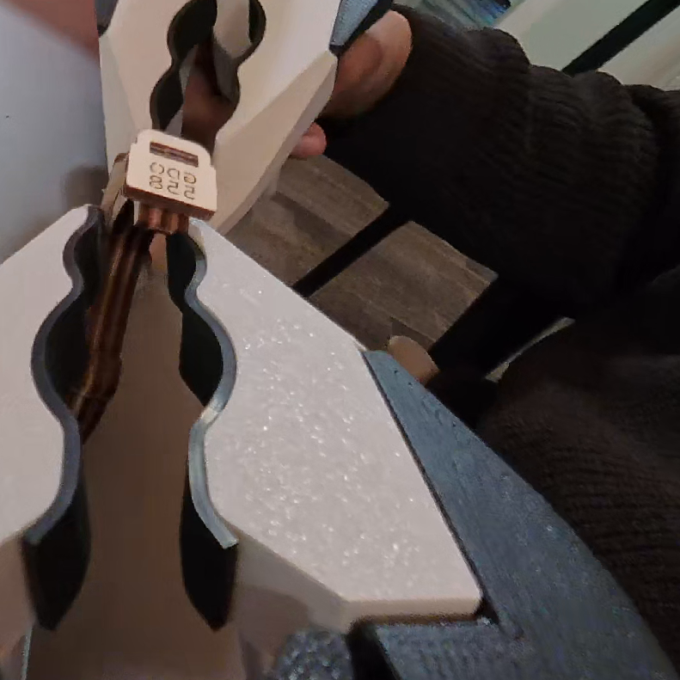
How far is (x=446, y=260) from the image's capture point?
8.340 ft

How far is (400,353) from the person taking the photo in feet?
1.616

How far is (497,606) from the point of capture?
0.240 ft

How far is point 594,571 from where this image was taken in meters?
0.078

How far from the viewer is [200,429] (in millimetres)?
86

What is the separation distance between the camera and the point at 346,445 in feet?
0.278

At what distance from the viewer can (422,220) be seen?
390 millimetres

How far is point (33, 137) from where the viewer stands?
22.4cm

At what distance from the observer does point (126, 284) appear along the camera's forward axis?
11.7 centimetres
